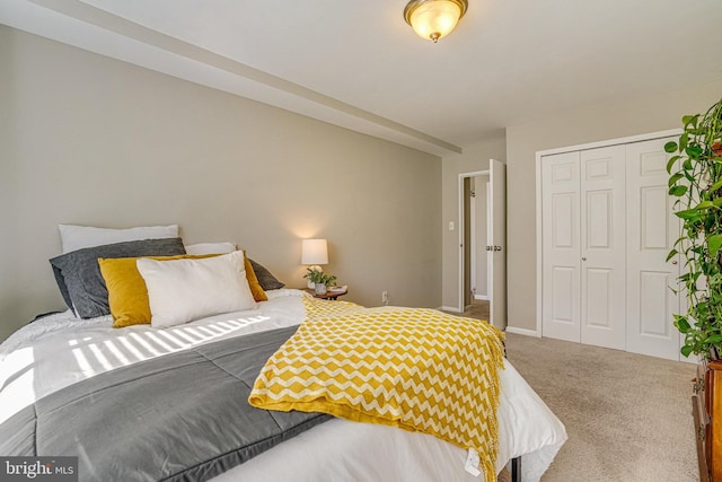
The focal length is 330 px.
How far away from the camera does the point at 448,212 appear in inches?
197

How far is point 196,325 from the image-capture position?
5.07ft

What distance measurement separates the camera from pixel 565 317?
360cm

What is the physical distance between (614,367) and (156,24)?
14.0 ft

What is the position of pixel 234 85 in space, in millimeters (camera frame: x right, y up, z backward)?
(-991, 1216, -2582)

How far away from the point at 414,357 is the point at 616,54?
2.72 metres

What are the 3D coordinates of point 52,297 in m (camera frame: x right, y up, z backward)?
(-1.81, -0.33, -1.94)

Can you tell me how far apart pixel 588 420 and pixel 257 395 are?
7.24 ft

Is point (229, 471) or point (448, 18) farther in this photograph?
point (448, 18)

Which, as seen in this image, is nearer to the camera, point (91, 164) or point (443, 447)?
point (443, 447)

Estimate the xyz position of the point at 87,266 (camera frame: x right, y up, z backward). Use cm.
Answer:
(-142, -13, -172)

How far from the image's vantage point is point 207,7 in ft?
6.05

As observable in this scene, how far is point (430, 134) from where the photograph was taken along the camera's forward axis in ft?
13.8

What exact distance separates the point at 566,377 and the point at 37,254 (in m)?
3.73

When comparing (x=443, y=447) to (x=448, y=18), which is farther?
(x=448, y=18)

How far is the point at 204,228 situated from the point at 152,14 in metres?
1.38

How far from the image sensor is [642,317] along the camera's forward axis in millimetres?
3158

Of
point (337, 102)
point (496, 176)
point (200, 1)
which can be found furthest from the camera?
point (496, 176)

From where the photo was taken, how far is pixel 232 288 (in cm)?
182

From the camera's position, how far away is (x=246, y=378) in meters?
0.88

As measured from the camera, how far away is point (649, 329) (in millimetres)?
3125

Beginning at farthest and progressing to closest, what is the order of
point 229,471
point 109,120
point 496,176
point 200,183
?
point 496,176
point 200,183
point 109,120
point 229,471

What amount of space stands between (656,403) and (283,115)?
3.66 meters
